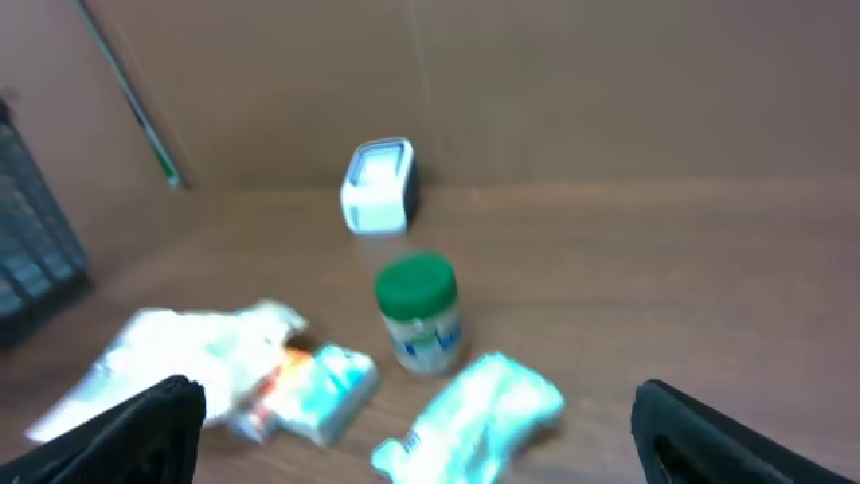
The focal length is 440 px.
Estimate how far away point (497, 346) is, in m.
0.383
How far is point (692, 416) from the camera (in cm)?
7.7
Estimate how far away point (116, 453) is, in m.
0.066
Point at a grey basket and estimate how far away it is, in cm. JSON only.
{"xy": [43, 260], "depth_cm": 57.8}
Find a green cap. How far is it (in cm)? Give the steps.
Pixel: (417, 283)
Opposite edges: (377, 294), (454, 278)
Span in pixels = √((454 - 377)² + (294 - 278)²) = 79 px
Real span ≈ 6.2 cm
Distance = focal length × real span / span in pixels = 440 × 6.2 / 79 = 34.5 cm
